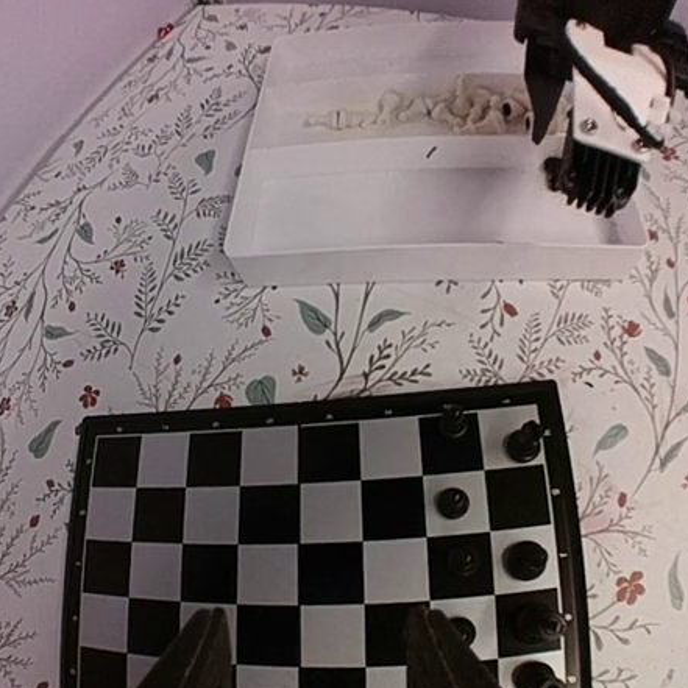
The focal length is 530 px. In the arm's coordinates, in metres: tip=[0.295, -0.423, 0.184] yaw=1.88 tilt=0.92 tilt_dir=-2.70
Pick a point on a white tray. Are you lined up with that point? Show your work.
White tray: pixel (412, 200)
Where the gripper would land if lowered vertically: (376, 620)
Offset right in the image ≈ 0.038 m
Offset up in the image ≈ 0.267 m
Image right, in the arm's axes = (cos(yaw), sin(yaw)) = (cos(1.88), sin(1.88)) = (-0.304, 0.953)
Image up, in the arm's axes = (-sin(yaw), cos(yaw)) = (-0.953, -0.304)
Move = offset right × image right + offset up × image up = 0.038 × (-0.304, 0.953) + 0.267 × (-0.953, -0.304) = (-0.266, -0.045) m
Goal = tip + move = (0.295, -0.423) + (-0.266, -0.045) = (0.029, -0.468) m
Length of the move = √((-0.266)² + (-0.045)²) = 0.270 m
Lined up (within 0.02 m)? 0.270 ≥ 0.02, so no
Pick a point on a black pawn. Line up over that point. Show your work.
Black pawn: pixel (524, 440)
Where the gripper would land if lowered vertically: (376, 620)
Offset right in the image ≈ 0.076 m
Offset up in the image ≈ 0.081 m
Image right, in the arm's axes = (cos(yaw), sin(yaw)) = (cos(1.88), sin(1.88)) = (-0.304, 0.953)
Image up, in the arm's axes = (-sin(yaw), cos(yaw)) = (-0.953, -0.304)
Move = offset right × image right + offset up × image up = 0.076 × (-0.304, 0.953) + 0.081 × (-0.953, -0.304) = (-0.100, 0.048) m
Goal = tip + move = (0.295, -0.423) + (-0.100, 0.048) = (0.195, -0.375) m
Length of the move = √((-0.100)² + 0.048²) = 0.111 m
Lined up to begin with (within 0.02 m)? 0.111 ≥ 0.02, so no
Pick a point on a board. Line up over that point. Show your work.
Board: pixel (292, 518)
Where the gripper would land if lowered vertically: (376, 620)
Offset right in the image ≈ -0.042 m
Offset up in the image ≈ 0.053 m
Image right, in the arm's axes = (cos(yaw), sin(yaw)) = (cos(1.88), sin(1.88)) = (-0.304, 0.953)
Image up, in the arm's axes = (-sin(yaw), cos(yaw)) = (-0.953, -0.304)
Move = offset right × image right + offset up × image up = -0.042 × (-0.304, 0.953) + 0.053 × (-0.953, -0.304) = (-0.038, -0.056) m
Goal = tip + move = (0.295, -0.423) + (-0.038, -0.056) = (0.257, -0.479) m
Length of the move = √((-0.038)² + (-0.056)²) = 0.068 m
Lined up to begin with (within 0.02 m)? 0.068 ≥ 0.02, so no
